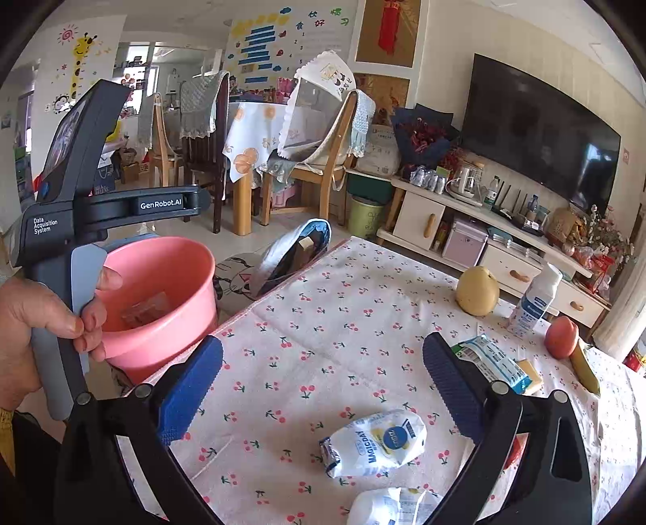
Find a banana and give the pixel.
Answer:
(583, 368)

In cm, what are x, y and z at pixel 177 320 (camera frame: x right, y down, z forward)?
(-14.4, 5.2, 20.8)

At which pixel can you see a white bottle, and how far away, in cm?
(532, 303), 30.2 cm

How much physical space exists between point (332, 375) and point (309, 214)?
5.534ft

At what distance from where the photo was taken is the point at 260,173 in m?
1.393

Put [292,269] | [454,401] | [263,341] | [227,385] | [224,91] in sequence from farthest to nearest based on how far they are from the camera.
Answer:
1. [224,91]
2. [292,269]
3. [263,341]
4. [227,385]
5. [454,401]

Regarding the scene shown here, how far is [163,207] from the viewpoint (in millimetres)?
124

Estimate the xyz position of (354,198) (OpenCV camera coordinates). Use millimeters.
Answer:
(190, -446, 1561)

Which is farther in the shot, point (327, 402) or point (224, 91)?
point (224, 91)

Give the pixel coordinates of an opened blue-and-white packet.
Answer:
(492, 359)

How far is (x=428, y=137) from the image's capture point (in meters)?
1.193

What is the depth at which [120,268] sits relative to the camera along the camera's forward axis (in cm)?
28.9

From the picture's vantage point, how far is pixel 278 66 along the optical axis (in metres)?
1.616

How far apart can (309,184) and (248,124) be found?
86.2cm

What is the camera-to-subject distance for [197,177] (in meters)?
1.450

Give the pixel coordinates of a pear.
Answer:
[477, 291]

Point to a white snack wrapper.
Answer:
(375,442)

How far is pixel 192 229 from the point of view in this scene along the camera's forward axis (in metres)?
1.413

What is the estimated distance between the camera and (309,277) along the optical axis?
1.281ft

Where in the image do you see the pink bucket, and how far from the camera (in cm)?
(161,282), 33.7 cm

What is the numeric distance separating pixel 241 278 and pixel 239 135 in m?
0.824

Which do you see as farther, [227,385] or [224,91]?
[224,91]

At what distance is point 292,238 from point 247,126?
0.954m
